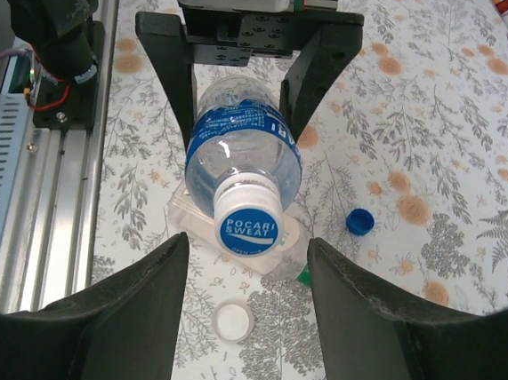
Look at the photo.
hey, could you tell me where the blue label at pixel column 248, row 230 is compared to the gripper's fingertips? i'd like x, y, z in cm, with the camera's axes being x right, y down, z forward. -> (0.0, -0.7, -0.4)
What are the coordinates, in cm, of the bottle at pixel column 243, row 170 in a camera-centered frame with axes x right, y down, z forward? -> (-0.4, -1.4, 16.3)
